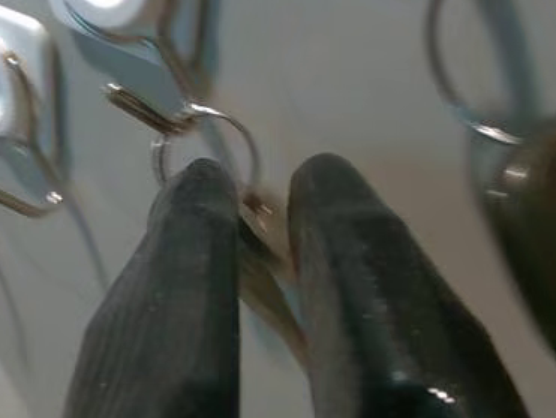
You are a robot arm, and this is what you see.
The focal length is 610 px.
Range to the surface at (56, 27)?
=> roughly 14.1 centimetres
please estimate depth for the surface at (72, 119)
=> roughly 15.5 centimetres
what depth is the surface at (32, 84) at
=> roughly 15.1 centimetres
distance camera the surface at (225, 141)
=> roughly 12.7 centimetres
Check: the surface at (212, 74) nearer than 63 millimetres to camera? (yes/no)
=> no
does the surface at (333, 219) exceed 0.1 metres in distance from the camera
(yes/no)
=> no
